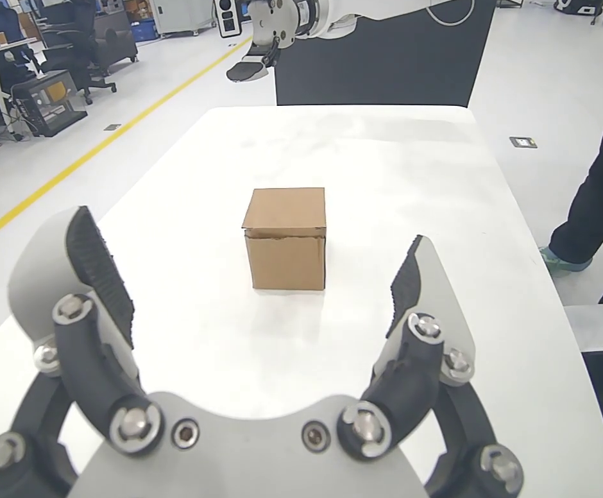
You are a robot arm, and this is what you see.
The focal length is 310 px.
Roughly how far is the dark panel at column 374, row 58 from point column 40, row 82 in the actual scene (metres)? 2.70m.
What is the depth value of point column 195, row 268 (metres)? 0.38m.
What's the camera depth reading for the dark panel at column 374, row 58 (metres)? 1.09m.
